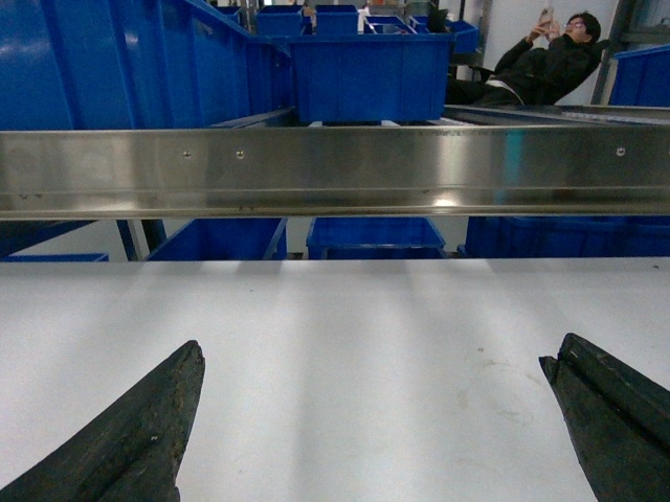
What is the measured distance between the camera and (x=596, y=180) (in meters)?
0.472

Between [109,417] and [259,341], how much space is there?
0.361 m

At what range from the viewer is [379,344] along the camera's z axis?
1.382 ft

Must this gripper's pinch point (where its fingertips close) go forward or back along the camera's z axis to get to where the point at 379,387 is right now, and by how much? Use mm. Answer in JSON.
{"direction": "forward", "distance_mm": 273}

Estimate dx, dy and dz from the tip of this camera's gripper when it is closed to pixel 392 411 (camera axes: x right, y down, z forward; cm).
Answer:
(3.1, 10.1, 25.0)

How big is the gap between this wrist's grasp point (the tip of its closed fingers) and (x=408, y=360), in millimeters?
315

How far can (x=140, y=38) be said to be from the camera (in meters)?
0.423

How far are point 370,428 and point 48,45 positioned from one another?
475 mm

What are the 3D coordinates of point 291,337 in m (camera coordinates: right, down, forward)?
(-0.053, 0.077, 0.432)

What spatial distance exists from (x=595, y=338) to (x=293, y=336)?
1.002 feet

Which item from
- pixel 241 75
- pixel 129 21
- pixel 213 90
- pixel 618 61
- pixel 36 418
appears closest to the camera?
pixel 36 418

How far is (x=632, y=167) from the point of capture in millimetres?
466

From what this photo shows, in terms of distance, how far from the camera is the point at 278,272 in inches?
21.24

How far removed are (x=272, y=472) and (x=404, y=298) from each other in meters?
0.247

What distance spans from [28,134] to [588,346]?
536 millimetres

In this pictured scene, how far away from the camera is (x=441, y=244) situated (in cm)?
124.5

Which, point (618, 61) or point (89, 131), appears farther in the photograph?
point (618, 61)

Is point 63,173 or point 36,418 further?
point 63,173

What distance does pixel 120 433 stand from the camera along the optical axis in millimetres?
70

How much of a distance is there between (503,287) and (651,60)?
3.394ft

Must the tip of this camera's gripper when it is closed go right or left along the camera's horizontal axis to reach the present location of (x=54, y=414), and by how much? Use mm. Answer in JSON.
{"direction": "left", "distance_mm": 246}

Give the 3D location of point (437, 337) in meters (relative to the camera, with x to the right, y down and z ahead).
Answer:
(0.094, 0.077, 0.430)

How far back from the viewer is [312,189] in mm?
473

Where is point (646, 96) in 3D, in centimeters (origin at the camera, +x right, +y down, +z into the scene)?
(81.9, -44.7, 114.5)

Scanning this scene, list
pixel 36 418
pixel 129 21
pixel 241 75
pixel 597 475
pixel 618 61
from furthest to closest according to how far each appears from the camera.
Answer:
pixel 618 61
pixel 241 75
pixel 129 21
pixel 36 418
pixel 597 475

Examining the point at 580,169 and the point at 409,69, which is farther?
the point at 409,69

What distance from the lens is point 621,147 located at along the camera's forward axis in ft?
1.497
